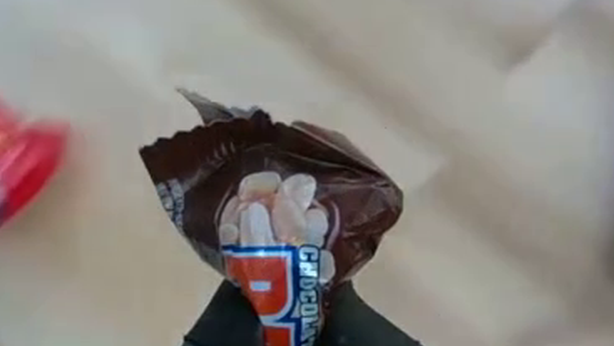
lens-to-brown bar @ (276, 233) distance ... 9.2 centimeters
pixel (434, 157) / the brown bar @ (276, 233) distance ... 14.3 centimeters
point-to-point distance pixel (604, 25)–pixel (504, 5) ... 3.8 centimeters
pixel (504, 5) observed depth ... 22.2 centimeters
est. distance pixel (300, 12) to pixel (377, 295) ... 11.7 centimeters
pixel (300, 12) distance to camera ... 22.0 centimeters
3D dist pixel (141, 67) to pixel (46, 189) ... 6.5 centimeters
